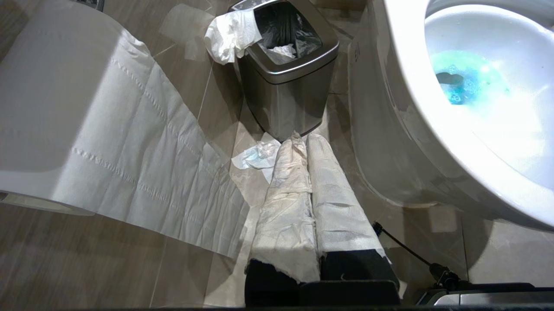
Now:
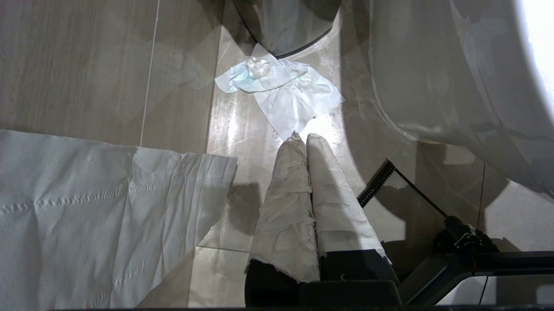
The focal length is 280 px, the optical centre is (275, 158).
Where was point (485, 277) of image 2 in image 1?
[458, 295]
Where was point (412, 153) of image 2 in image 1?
[398, 217]
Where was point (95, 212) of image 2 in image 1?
[187, 162]
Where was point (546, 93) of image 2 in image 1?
[429, 125]
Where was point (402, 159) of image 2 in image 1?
[388, 221]
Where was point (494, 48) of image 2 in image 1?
[405, 109]
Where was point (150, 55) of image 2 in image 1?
hidden
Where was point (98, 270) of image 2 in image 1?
[181, 196]
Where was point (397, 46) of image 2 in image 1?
[368, 129]
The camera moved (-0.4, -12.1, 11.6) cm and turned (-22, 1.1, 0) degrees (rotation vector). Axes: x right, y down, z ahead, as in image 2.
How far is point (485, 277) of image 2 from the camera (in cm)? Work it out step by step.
In image 1: (458, 295)
Lens distortion: small
Corrected for the turn = (458, 295) rotated by (22, -1.1, 0) degrees = (433, 177)
Disparity in y = 177 - 277 = -100 px
Pixels from centre = 177 - 158 = 19 px
Depth = (focal length * move down - pixels from centre * move ahead) / disparity = (280 * (-12.1) - 19 * 11.6) / (-100) = (-3388 - 220.4) / (-100) = -3608.4 / (-100) = 36.1 cm
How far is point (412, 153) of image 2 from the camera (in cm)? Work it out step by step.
In image 1: (398, 217)
Lens distortion: small
Corrected for the turn = (398, 217) rotated by (22, -1.1, 0) degrees = (391, 108)
Disparity in y = 108 - 153 = -45 px
Pixels from centre = 108 - 158 = -50 px
Depth = (focal length * move down - pixels from centre * move ahead) / disparity = (280 * (-12.1) - (-50) * 11.6) / (-45) = (-3388 - (-580)) / (-45) = -2808 / (-45) = 62.4 cm
